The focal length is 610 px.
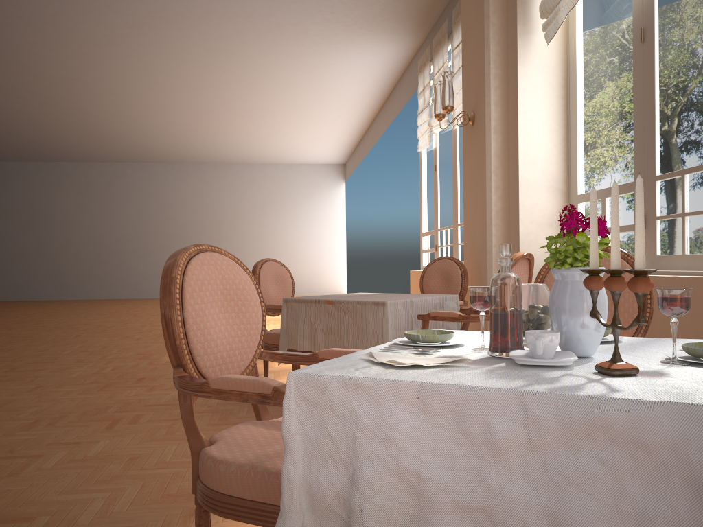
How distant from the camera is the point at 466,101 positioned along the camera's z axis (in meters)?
4.68

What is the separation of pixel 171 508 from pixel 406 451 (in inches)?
60.5

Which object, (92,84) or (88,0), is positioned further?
(92,84)

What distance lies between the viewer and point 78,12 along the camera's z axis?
7419 millimetres

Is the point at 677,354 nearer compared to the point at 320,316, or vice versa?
the point at 677,354

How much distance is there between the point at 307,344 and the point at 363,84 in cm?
785

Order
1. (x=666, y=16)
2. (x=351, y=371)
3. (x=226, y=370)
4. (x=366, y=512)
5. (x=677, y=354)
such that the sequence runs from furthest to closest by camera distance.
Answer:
(x=666, y=16) > (x=226, y=370) > (x=677, y=354) > (x=351, y=371) > (x=366, y=512)

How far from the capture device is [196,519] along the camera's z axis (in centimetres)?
150

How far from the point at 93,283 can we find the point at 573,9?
16.5 meters

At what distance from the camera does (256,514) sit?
4.28ft

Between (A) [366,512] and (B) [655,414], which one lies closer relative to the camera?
(B) [655,414]

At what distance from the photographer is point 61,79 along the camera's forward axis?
9.99 m

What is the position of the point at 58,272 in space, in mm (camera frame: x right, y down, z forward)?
(-8495, 34, 17621)

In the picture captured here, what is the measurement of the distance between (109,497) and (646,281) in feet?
6.94

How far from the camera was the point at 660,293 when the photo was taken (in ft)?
3.58

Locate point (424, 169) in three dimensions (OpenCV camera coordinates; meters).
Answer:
(0.98, -1.37, 8.17)

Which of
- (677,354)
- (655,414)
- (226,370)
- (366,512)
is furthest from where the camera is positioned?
(226,370)

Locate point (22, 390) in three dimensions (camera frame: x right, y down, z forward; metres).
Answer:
(-2.38, 0.86, 4.40)

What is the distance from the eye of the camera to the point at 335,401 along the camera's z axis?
40.7 inches

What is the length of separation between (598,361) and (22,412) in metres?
3.63

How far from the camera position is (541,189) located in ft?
13.4

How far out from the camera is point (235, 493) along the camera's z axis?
1.33m

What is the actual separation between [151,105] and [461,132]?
7.37m
